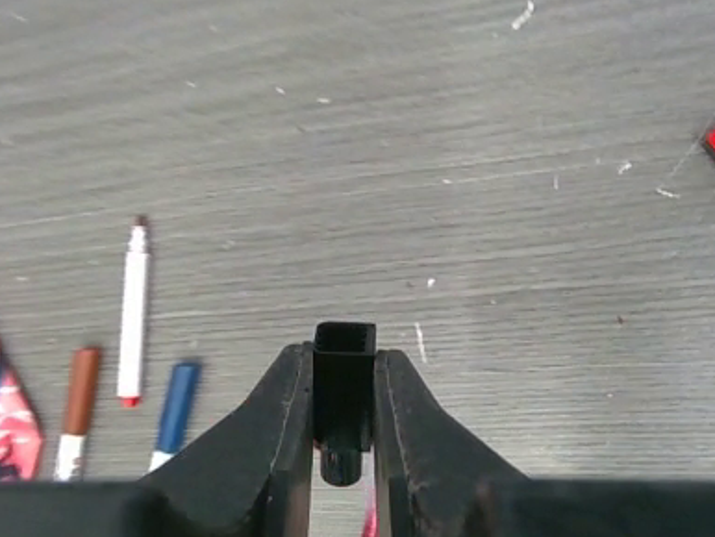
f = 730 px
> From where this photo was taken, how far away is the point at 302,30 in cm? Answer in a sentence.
The point at 302,30 is at a depth of 31.9 cm.
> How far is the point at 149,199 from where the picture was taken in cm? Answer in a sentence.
The z-distance from the camera to the point at 149,199 is 34.0 cm.
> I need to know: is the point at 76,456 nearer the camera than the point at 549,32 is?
No
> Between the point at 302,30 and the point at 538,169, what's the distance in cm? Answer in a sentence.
The actual distance between the point at 302,30 and the point at 538,169 is close to 12.0 cm.
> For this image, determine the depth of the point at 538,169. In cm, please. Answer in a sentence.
In this image, the depth of the point at 538,169 is roughly 28.5 cm.
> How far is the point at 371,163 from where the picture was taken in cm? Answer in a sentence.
The range from the camera to the point at 371,163 is 30.7 cm.
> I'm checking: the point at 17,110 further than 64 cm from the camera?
No
